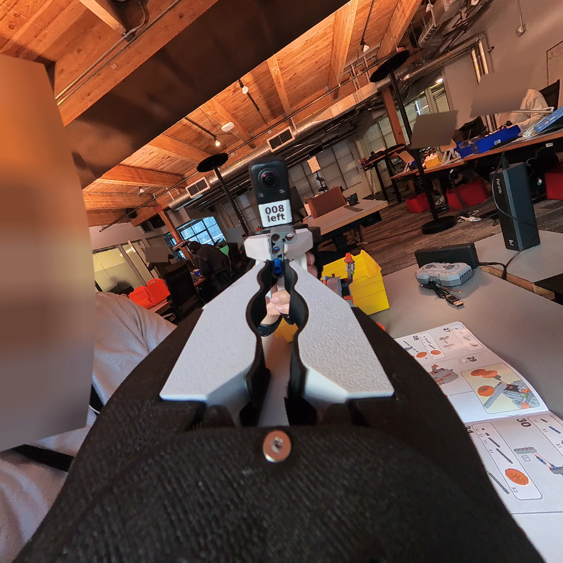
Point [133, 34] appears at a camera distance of 233 cm.
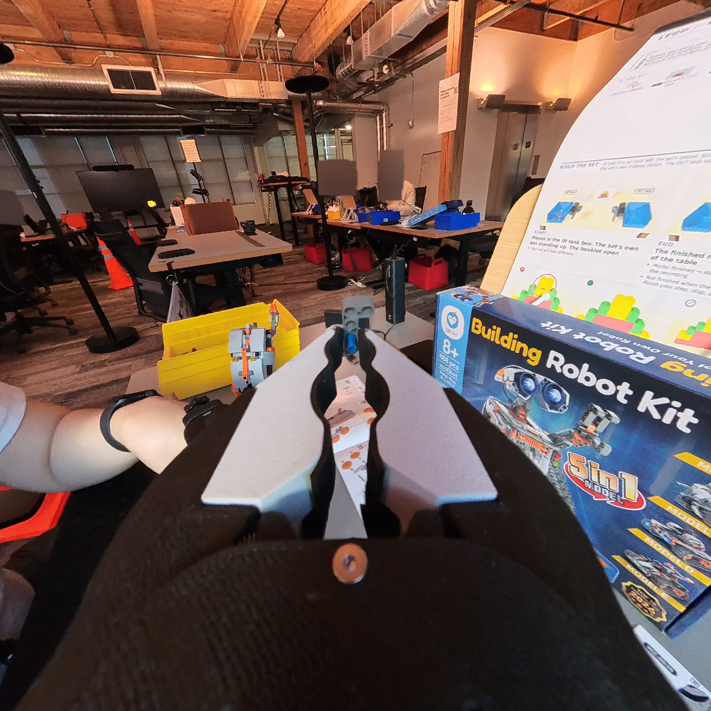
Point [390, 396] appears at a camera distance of 9 cm.
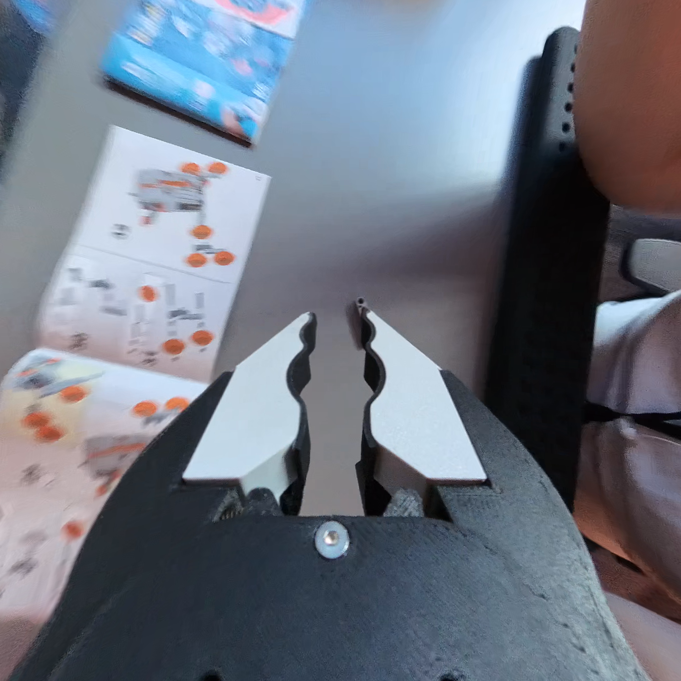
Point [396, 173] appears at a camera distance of 27 cm.
